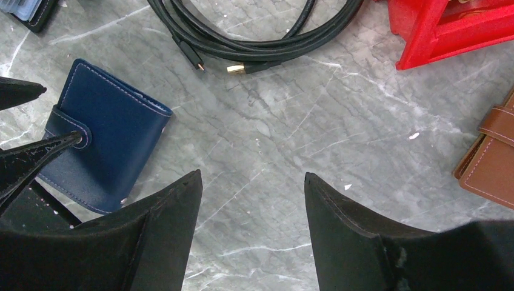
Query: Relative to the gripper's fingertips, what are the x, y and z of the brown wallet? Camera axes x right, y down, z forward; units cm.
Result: (17.4, 0.2, 4.7)
